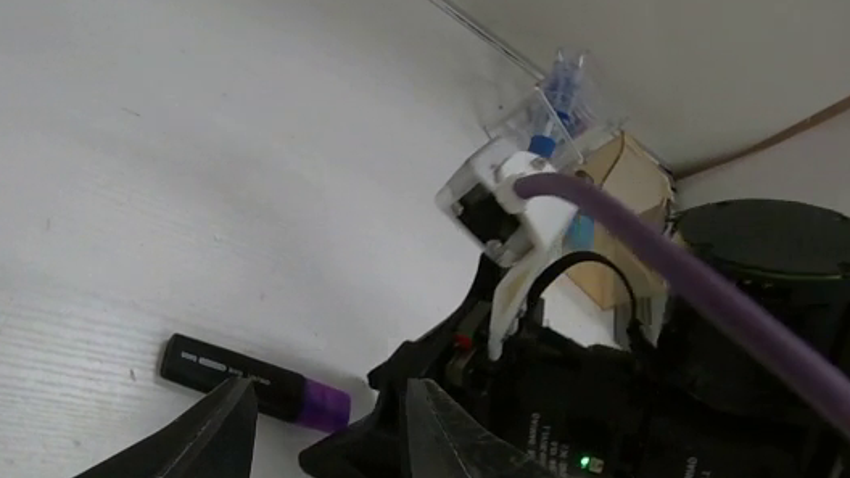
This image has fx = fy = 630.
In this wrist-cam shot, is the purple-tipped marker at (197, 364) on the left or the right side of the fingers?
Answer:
left
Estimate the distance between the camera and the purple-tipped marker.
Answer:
30.4 cm
